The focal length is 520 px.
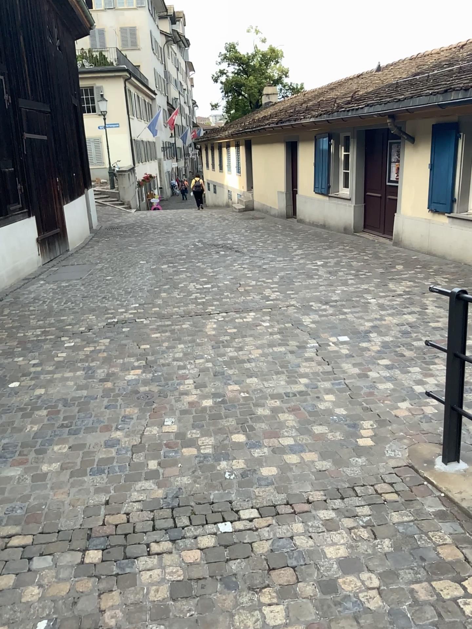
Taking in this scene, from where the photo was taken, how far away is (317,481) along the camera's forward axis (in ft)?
9.17

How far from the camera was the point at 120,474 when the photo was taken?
291 centimetres

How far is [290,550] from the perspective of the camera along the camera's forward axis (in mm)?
2273

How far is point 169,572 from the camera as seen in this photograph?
2.17 m

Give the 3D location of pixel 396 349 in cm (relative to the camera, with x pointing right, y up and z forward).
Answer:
(140, -36, 457)

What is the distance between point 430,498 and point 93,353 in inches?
125

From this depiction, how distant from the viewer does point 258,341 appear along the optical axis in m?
4.91

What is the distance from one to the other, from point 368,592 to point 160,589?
0.81m

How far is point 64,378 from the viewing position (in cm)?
423

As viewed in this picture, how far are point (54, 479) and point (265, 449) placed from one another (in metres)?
1.21

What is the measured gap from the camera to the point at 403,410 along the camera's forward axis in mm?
3541

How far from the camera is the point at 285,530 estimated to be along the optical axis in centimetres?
240

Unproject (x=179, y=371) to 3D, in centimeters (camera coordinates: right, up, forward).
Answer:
(-46, -52, 432)

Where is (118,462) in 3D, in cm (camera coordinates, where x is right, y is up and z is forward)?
(-68, -89, 303)

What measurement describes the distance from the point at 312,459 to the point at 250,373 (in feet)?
4.27

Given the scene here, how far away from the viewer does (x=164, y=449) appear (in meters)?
3.15

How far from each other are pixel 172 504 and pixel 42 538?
62cm

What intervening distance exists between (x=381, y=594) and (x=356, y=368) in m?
2.35
